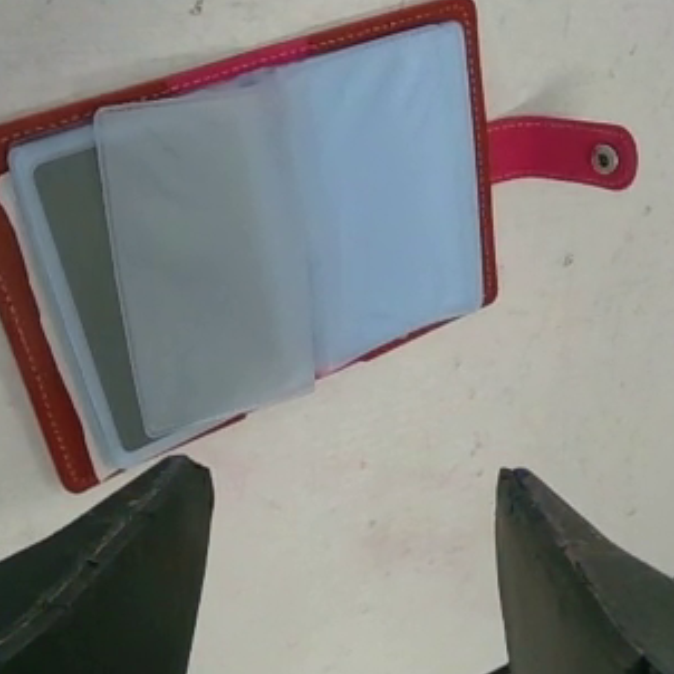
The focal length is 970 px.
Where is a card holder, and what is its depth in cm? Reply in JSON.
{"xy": [224, 217], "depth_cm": 25.4}
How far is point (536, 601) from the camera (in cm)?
10.7
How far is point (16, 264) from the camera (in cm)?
24.3
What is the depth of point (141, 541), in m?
0.11
